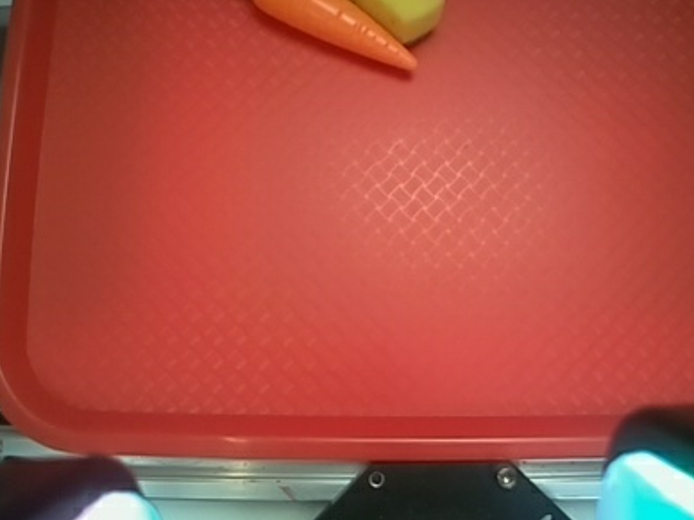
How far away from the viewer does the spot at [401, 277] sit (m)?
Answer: 0.325 metres
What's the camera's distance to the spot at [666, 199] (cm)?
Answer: 32.4 centimetres
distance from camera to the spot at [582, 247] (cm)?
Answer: 32.2 centimetres
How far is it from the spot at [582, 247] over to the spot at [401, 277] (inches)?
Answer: 4.1 inches
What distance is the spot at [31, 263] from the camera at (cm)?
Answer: 33.7 centimetres
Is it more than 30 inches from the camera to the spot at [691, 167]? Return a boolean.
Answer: false
